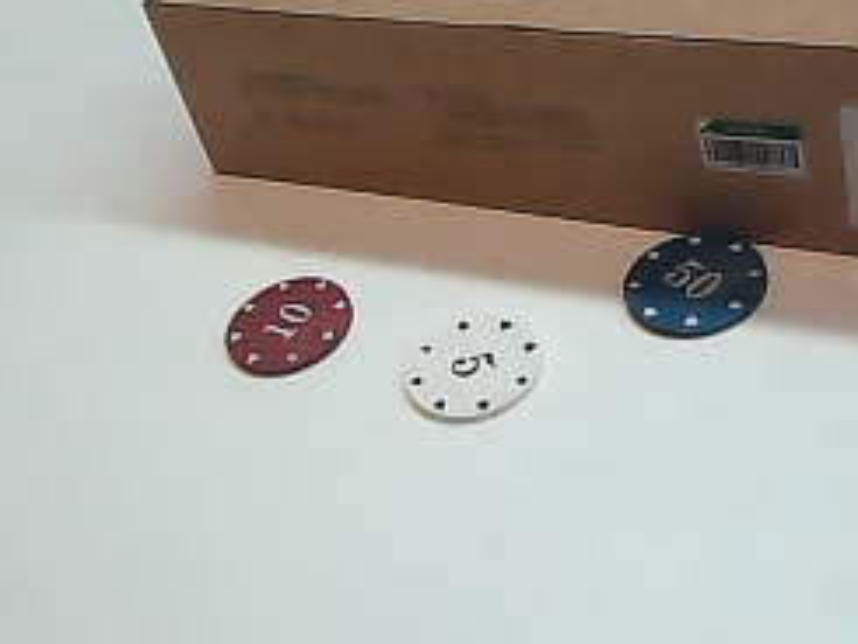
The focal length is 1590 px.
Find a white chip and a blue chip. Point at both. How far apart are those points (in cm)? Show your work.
White chip: pixel (467, 362), depth ≈ 43.1 cm
Blue chip: pixel (691, 281), depth ≈ 43.0 cm
Difference across the image ≈ 6.4 cm
Depth difference = 43.1 − 43.0 = 0.1 cm
Distance = √(difference across the image² + depth difference²) = √(6.4² + 0.1²) = 6.4 cm
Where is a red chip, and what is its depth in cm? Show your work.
Location: (288, 327)
Edges: (228, 357), (347, 297)
Size in pixels = √((347 − 228)² + (357 − 297)²) = 133 px
Physical size ≈ 3.9 cm
Depth = focal length × physical size ÷ size in pixels = 1590 × 3.9 ÷ 133 = 46.6 cm
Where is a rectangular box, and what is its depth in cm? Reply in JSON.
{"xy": [677, 75], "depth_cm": 40.9}
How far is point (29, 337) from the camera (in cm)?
49.4
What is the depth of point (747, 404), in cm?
39.7
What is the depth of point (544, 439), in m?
0.406
